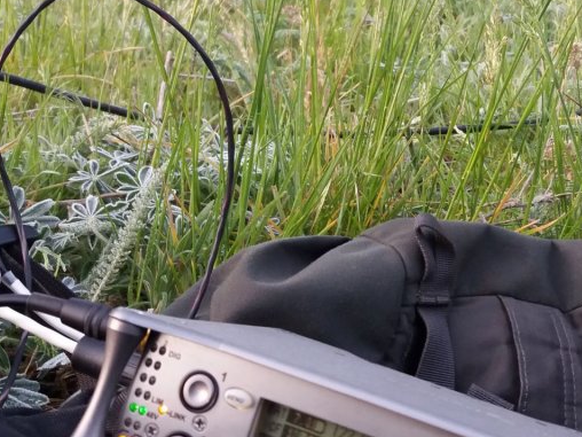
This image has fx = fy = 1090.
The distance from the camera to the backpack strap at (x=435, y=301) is 41.1 centimetres.
